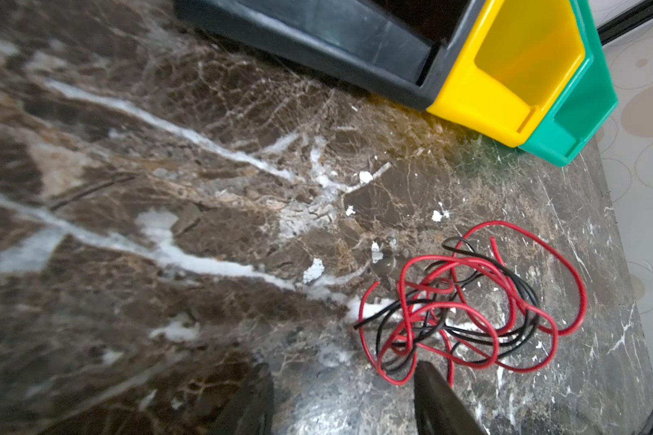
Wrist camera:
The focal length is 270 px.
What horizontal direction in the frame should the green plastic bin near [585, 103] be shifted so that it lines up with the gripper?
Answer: left
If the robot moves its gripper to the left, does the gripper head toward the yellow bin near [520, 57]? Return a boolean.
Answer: False
